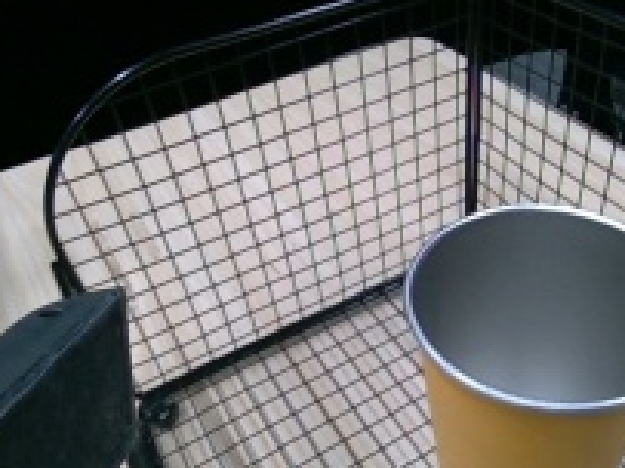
Can you tell if the point at (60, 192) is more than 10 inches away from the camera? (Y/N) Y
Between the point at (210, 426) and the cup near (546, 374), which is at greater depth? Tell me briefly. Farther: the point at (210, 426)
For this image, is the camera closer to the point at (506, 173) or not, when compared with the point at (370, 466)? (Y/N) N
How much distance separates the camera from the point at (472, 438)? Tell me briefly. 7.6 inches from the camera.
Is the distance from the camera to the point at (472, 250) smaller than the distance from the camera to the point at (93, 278)? (Y/N) Y
